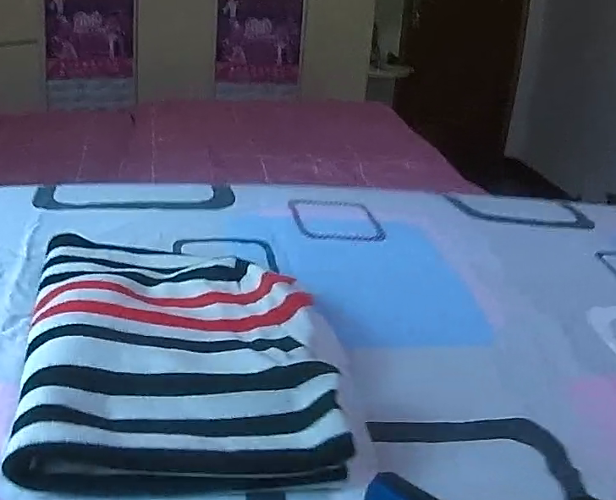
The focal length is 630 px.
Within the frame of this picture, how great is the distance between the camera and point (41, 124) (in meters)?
1.984

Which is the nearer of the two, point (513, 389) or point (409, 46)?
point (513, 389)

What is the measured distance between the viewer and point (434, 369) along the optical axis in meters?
0.511

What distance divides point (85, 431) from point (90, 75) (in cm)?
252.1

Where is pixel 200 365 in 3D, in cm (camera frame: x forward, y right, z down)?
(40.1, -7.0, 7.5)

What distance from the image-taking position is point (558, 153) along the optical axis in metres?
3.473

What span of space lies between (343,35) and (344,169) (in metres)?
1.399

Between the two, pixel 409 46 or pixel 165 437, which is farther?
pixel 409 46

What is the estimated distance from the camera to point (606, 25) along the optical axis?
9.704 ft

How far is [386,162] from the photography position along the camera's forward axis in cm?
175.8

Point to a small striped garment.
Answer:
[178, 372]

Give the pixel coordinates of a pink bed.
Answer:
[162,144]

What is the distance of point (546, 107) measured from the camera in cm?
355.1

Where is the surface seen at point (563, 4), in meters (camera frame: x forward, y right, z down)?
(3.272, 1.549, -1.433)

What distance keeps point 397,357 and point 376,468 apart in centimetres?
13.8

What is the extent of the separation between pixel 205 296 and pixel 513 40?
11.763 ft

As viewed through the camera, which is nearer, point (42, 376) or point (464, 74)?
point (42, 376)

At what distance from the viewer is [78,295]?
44.4 cm

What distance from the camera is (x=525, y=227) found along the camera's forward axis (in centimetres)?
84.3
